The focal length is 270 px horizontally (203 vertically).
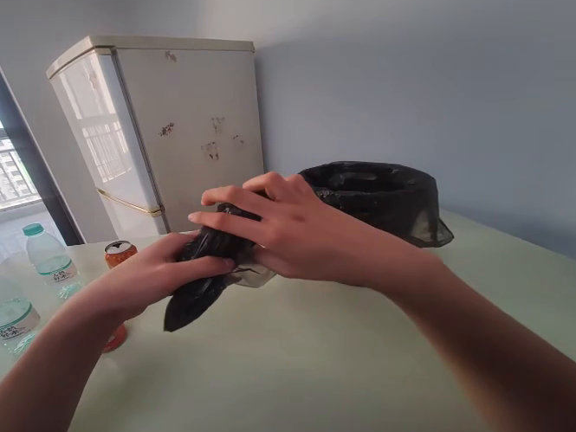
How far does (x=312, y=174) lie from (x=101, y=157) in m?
0.994

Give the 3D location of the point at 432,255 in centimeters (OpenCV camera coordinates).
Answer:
(10.3, 3.7, 25.8)

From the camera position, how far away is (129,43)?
488mm

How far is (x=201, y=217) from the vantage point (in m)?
0.237

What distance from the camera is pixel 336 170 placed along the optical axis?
22.39 inches

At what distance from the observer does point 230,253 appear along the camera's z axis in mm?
244

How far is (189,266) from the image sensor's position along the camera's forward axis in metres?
0.205

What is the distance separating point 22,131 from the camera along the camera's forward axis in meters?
0.960

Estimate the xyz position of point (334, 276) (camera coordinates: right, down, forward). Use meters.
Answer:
(0.032, 0.063, 0.247)

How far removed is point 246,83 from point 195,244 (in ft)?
2.799

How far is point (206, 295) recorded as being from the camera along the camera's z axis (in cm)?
22.9

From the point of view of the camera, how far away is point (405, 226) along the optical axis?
0.442m

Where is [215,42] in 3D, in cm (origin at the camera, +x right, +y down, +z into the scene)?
(-19.1, -65.5, 67.3)

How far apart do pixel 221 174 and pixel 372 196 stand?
1.990ft

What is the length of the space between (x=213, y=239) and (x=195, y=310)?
3.13 inches

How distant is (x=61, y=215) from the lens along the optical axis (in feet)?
4.317

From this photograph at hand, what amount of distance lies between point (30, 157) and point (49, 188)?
0.810 feet
